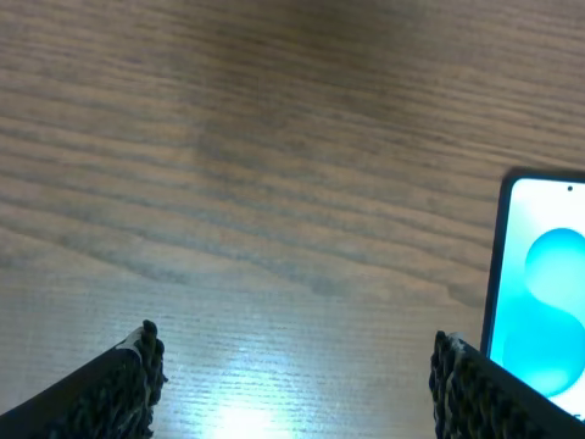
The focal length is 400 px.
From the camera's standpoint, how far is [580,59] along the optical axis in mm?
221

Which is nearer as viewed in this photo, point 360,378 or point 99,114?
point 99,114

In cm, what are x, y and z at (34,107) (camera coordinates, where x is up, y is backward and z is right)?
(5.3, -19.0, -12.3)

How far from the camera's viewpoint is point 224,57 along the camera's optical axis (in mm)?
198

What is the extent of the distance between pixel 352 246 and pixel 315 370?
0.072m

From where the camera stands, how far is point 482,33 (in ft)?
0.696

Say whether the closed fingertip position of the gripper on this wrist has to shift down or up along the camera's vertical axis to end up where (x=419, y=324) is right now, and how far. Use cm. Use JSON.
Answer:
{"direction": "down", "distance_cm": 2.6}

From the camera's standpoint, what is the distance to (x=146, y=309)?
20.5 centimetres

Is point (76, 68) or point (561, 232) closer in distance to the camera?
point (76, 68)

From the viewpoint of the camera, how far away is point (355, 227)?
0.215 metres

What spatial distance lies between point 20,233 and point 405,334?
20.8 centimetres

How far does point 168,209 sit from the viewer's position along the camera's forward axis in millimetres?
202

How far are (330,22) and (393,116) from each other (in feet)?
0.190

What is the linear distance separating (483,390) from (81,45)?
213mm

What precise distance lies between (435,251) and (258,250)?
9.9 centimetres

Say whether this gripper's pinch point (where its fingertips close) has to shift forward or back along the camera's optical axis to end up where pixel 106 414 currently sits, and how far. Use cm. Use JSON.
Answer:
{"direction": "back", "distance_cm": 1.8}

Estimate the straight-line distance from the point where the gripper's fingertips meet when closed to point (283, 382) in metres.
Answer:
0.135

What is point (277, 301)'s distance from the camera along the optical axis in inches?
8.40

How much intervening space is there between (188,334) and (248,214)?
0.071m

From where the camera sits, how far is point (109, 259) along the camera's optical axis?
0.201 m

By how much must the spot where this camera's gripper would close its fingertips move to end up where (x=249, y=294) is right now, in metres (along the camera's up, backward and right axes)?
(-0.006, -0.116, -0.024)

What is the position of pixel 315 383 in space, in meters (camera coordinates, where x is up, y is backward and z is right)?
(-0.092, -0.221, 0.013)

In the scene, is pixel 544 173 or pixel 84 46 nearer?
pixel 84 46

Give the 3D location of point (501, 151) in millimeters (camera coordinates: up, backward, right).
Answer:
(38, -220, 118)

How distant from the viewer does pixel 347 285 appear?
0.217 meters
